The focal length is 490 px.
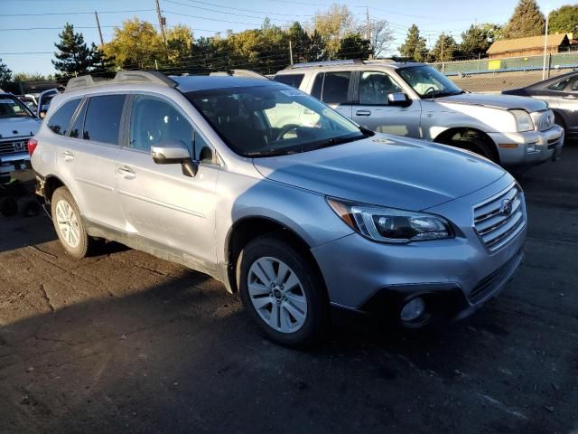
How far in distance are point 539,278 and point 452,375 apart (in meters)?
1.70

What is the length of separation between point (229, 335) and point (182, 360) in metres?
0.40

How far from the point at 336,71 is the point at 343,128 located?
13.4 ft

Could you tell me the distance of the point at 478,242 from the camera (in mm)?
2850

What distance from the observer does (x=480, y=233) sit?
9.48 feet

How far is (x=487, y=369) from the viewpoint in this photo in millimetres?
2969

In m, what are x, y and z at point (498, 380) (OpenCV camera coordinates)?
(1.23, 0.96, 2.86)

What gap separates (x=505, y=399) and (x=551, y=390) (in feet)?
0.92

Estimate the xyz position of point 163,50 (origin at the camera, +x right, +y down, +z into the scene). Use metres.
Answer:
(-16.49, -21.81, 63.88)

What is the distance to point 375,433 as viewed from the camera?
2.50m

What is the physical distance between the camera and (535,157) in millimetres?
6707

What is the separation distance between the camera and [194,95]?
3883 millimetres

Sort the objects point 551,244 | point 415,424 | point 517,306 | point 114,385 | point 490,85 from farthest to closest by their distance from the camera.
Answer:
point 490,85 > point 551,244 > point 517,306 > point 114,385 > point 415,424

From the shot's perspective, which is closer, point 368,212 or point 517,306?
point 368,212

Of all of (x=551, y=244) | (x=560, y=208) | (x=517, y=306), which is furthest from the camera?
(x=560, y=208)

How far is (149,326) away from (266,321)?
3.28 feet

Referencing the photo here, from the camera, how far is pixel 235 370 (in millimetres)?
3137

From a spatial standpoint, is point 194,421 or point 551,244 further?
point 551,244

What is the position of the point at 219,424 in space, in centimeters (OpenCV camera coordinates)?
(-38, 113, 265)

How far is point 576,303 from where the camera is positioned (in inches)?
144

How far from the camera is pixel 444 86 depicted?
782 centimetres

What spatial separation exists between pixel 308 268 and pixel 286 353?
684mm

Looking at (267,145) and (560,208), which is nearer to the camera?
(267,145)
